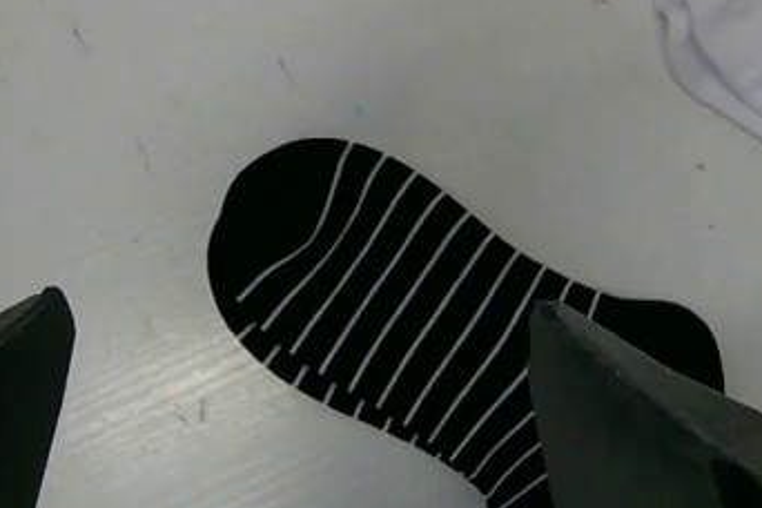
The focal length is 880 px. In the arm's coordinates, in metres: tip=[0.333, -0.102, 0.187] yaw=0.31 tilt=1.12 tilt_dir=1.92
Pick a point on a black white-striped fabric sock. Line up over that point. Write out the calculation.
Black white-striped fabric sock: pixel (357, 279)
Spot straight below the gripper: (349, 376)
Offset right in the picture ≈ 0.003 m
Offset up in the picture ≈ 0.035 m
Picture right, in the arm's axes = (cos(yaw), sin(yaw)) = (cos(0.31), sin(0.31)) = (0.952, 0.305)
Picture up, in the arm's axes = (-sin(yaw), cos(yaw)) = (-0.305, 0.952)
Move = offset right · picture right + offset up · picture up = 0.003 · (0.952, 0.305) + 0.035 · (-0.305, 0.952) = (-0.008, 0.034) m
Goal = tip + move = (0.333, -0.102) + (-0.008, 0.034) = (0.325, -0.068) m
Length of the move = √((-0.008)² + 0.034²) = 0.035 m
Lined up already (within 0.02 m)? 0.035 ≥ 0.02, so no
